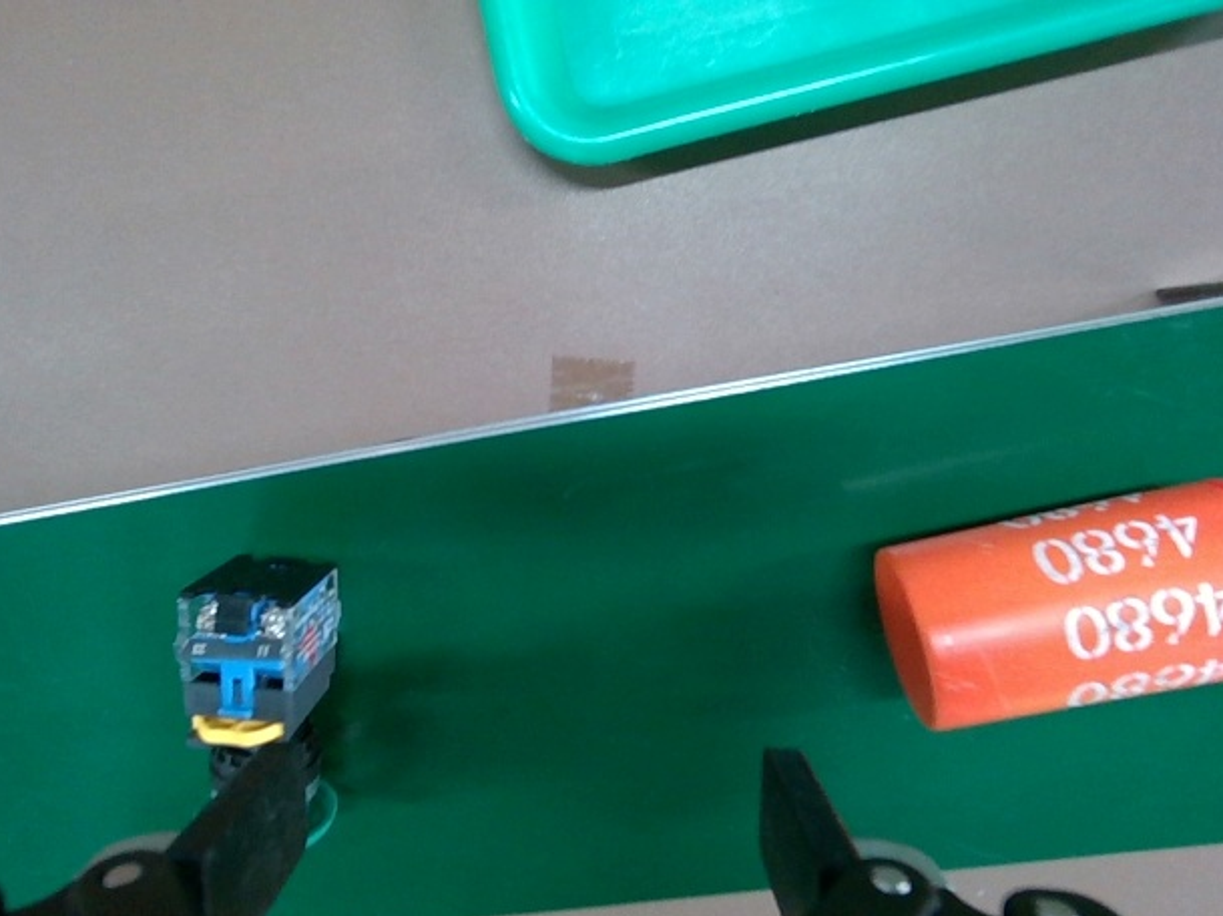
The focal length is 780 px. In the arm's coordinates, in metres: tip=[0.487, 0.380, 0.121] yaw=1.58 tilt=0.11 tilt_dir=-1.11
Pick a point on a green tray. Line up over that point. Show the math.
Green tray: pixel (607, 81)
Where the gripper would land: (570, 664)
Error right in the picture ≈ 0.008 m
Error up in the picture ≈ 0.176 m
Picture right, in the arm's axes = (cos(yaw), sin(yaw)) = (cos(1.58), sin(1.58)) = (-0.009, 1.000)
Picture up, in the arm's axes = (-sin(yaw), cos(yaw)) = (-1.000, -0.009)
Move = error right × picture right + error up × picture up = 0.008 × (-0.009, 1.000) + 0.176 × (-1.000, -0.009) = (-0.176, 0.006) m
New position = tip + move = (0.487, 0.380) + (-0.176, 0.006) = (0.311, 0.386) m
Distance to move = √((-0.176)² + 0.006²) = 0.176 m
Lined up before the move (within 0.02 m)? 0.176 ≥ 0.02, so no
